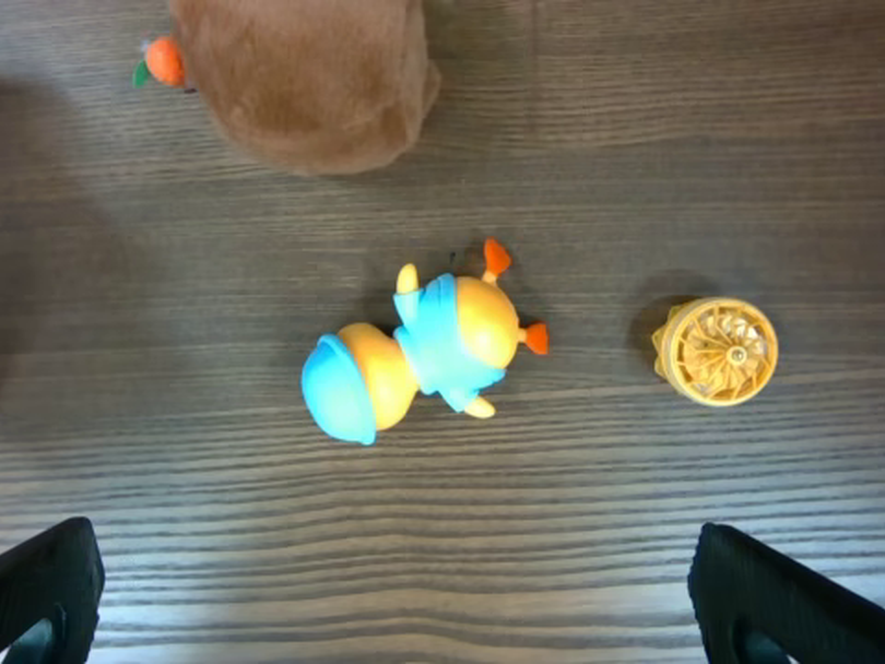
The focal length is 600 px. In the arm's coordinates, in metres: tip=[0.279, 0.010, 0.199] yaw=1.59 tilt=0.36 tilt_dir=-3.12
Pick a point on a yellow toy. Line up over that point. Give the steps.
Yellow toy: at (714, 342)
Spot straight below the gripper: (403, 381)
Offset right in the picture ≈ 0.143 m
Offset up in the picture ≈ 0.017 m
Picture right, in the arm's axes = (cos(yaw), sin(yaw)) = (cos(1.59), sin(1.59)) = (-0.019, 1.000)
Picture up, in the arm's axes = (-sin(yaw), cos(yaw)) = (-1.000, -0.019)
Move = offset right · picture right + offset up · picture up = 0.143 · (-0.019, 1.000) + 0.017 · (-1.000, -0.019) = (-0.020, 0.143) m
Goal = tip + move = (0.279, 0.010) + (-0.020, 0.143) = (0.259, 0.153) m
Length of the move = √((-0.020)² + 0.143²) = 0.144 m
Already lined up (within 0.02 m)? 0.144 ≥ 0.02, so no
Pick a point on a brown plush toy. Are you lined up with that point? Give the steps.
Brown plush toy: at (308, 71)
Spot straight below the gripper: (403, 381)
Offset right in the picture ≈ -0.034 m
Offset up in the picture ≈ 0.118 m
Picture right, in the arm's axes = (cos(yaw), sin(yaw)) = (cos(1.59), sin(1.59)) = (-0.019, 1.000)
Picture up, in the arm's axes = (-sin(yaw), cos(yaw)) = (-1.000, -0.019)
Move = offset right · picture right + offset up · picture up = -0.034 · (-0.019, 1.000) + 0.118 · (-1.000, -0.019) = (-0.117, -0.036) m
Goal = tip + move = (0.279, 0.010) + (-0.117, -0.036) = (0.162, -0.026) m
Length of the move = √((-0.117)² + (-0.036)²) = 0.122 m
Lined up (within 0.02 m)? 0.122 ≥ 0.02, so no
